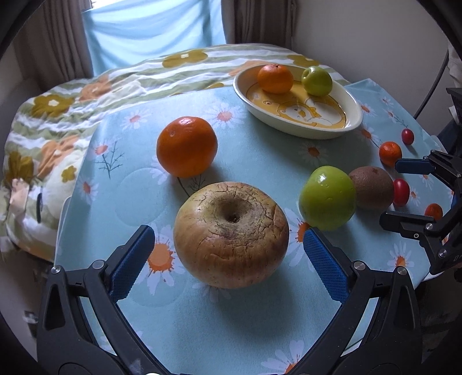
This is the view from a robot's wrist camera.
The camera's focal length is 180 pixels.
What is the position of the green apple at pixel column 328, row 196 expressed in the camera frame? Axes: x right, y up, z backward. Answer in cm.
[7.1, -1.4, -11.4]

